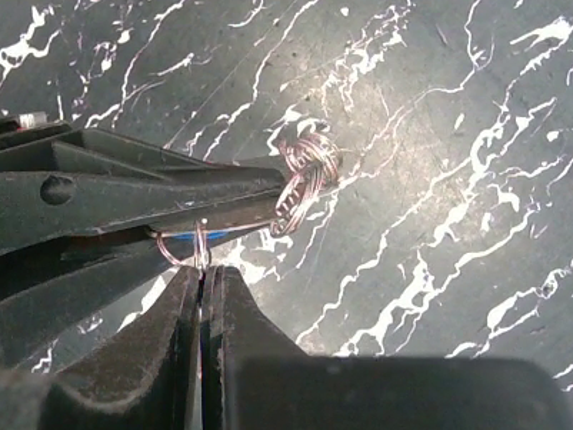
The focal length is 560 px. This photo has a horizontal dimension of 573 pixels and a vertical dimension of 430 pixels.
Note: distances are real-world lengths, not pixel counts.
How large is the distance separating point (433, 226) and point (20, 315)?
29.8 centimetres

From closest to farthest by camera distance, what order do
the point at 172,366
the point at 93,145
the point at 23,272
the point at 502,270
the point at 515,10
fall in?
the point at 172,366 < the point at 23,272 < the point at 93,145 < the point at 515,10 < the point at 502,270

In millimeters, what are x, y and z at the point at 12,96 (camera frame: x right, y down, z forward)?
(-193, -84, 378)

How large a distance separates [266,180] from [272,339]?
0.334ft

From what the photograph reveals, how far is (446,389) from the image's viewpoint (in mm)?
34

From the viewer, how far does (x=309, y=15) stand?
366 millimetres

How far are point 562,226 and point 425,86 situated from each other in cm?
13.0

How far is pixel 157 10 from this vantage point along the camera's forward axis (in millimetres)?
367

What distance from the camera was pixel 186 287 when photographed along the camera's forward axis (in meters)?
0.123

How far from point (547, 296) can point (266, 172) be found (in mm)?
281

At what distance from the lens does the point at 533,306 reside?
39.5 cm

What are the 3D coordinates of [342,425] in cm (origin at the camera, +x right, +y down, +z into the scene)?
(0.3, 1.2, 3.2)

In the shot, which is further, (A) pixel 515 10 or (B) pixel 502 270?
(B) pixel 502 270

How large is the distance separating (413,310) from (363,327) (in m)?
0.036

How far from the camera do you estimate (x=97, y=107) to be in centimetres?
37.9

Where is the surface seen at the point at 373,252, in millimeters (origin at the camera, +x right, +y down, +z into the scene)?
(59, 25, 391)

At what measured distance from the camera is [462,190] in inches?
15.07

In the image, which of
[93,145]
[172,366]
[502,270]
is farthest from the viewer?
[502,270]

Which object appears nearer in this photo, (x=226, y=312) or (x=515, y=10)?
(x=226, y=312)

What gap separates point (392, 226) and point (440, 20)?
0.136 m

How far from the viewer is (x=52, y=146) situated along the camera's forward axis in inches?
7.19

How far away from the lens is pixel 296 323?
402mm
